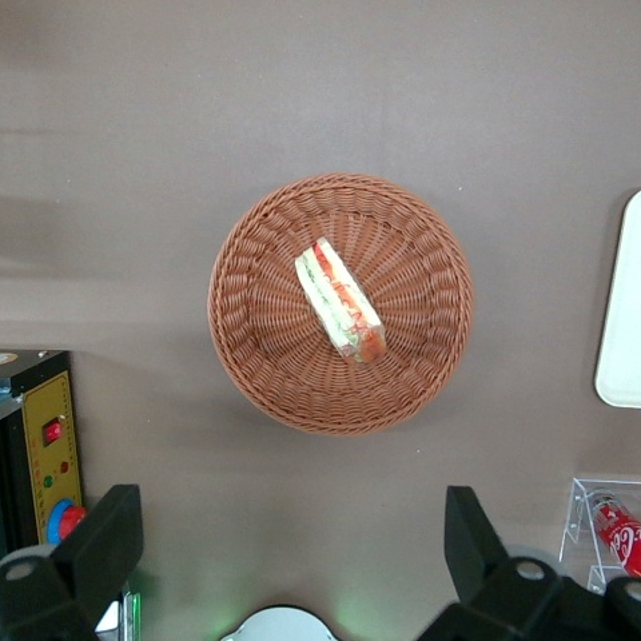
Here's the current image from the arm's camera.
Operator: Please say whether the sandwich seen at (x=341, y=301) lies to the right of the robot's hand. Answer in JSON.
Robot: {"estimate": true}
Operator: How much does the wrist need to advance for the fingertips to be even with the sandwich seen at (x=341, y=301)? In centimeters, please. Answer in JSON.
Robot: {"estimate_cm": 37.1}
